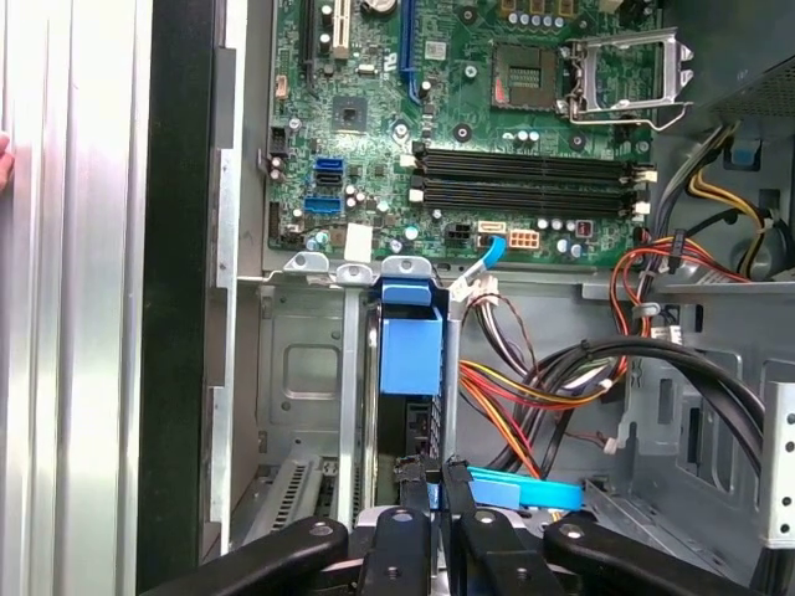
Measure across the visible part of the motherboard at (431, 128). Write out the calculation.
Physical size ≈ 24.5 cm
Endpoints: (272, 124), (650, 134)
Apparent size = sqrt((650 - 272)^2 + (134 - 124)^2) = 378 px
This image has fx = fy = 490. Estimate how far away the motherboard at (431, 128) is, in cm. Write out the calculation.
Depth = focal length * physical size / apparent size = 490 * 24.5 / 378 = 31.8 cm
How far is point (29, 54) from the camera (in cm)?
31.4
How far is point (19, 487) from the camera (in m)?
0.318
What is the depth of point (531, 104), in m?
0.317
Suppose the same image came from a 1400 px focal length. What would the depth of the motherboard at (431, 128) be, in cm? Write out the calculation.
Depth = focal length * physical size / apparent size = 1400 * 24.5 / 378 = 90.7 cm
